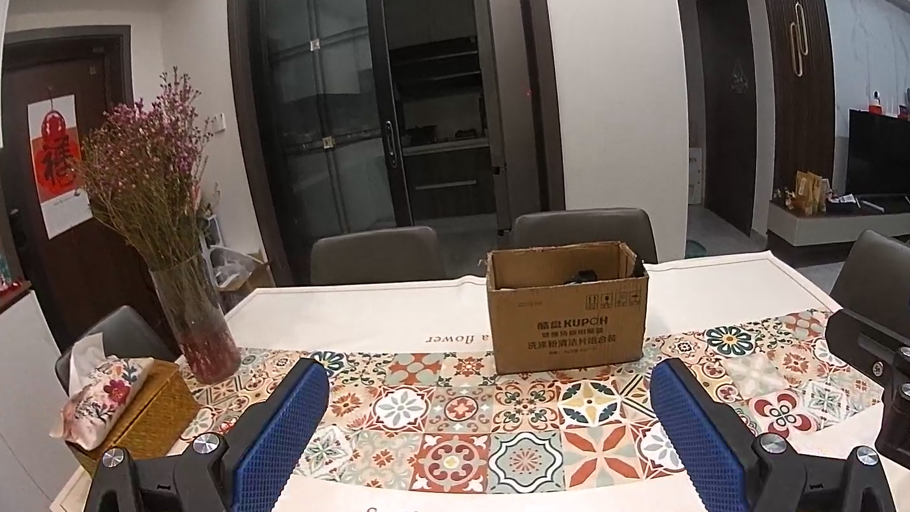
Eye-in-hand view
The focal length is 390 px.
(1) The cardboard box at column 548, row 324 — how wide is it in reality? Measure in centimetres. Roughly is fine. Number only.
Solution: 23
